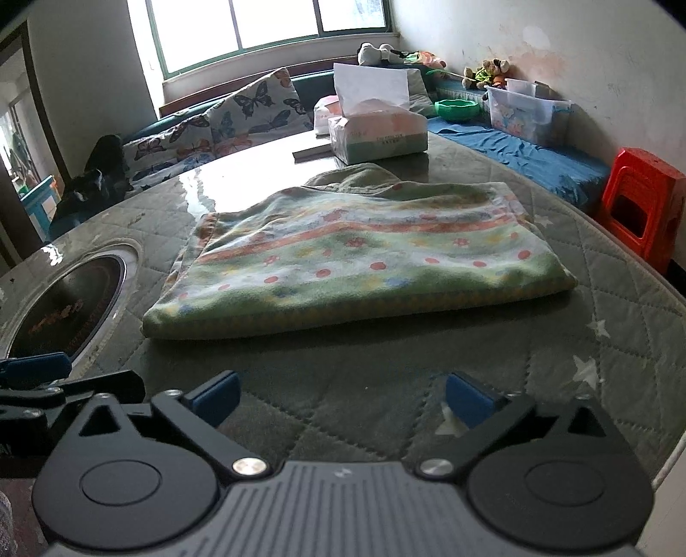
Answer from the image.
| the surface at (492, 155) depth estimate | 1155 millimetres. |
| the storage box at (528, 109) camera distance | 1157 millimetres. |
| the surface at (466, 84) observed depth | 1548 millimetres. |
| viewer distance to the surface at (399, 234) | 234 millimetres. |
